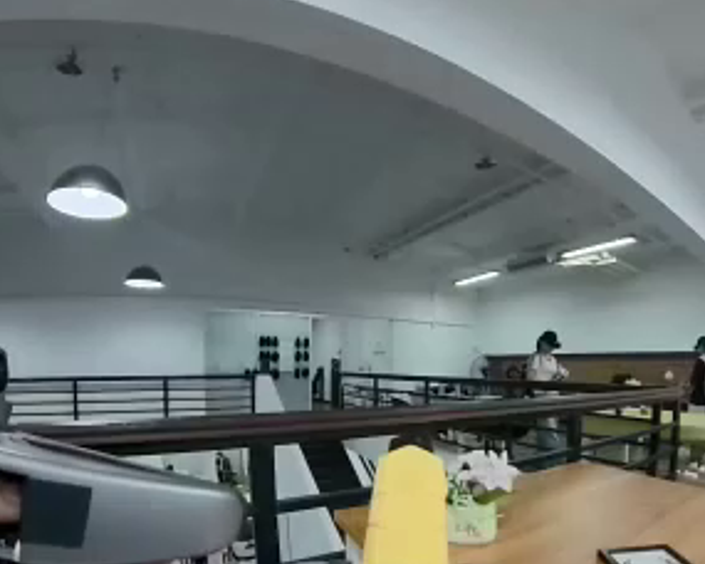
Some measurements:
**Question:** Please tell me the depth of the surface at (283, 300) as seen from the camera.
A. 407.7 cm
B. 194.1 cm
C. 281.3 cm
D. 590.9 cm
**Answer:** D. 590.9 cm

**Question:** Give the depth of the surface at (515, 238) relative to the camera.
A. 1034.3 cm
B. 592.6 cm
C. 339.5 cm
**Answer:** B. 592.6 cm

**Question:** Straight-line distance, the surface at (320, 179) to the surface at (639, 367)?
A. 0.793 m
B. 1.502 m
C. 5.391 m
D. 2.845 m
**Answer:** C. 5.391 m

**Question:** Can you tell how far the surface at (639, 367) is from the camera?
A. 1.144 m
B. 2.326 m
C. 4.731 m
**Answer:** C. 4.731 m

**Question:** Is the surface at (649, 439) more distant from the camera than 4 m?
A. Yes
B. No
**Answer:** B. No

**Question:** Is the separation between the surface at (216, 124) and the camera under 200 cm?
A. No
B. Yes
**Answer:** A. No

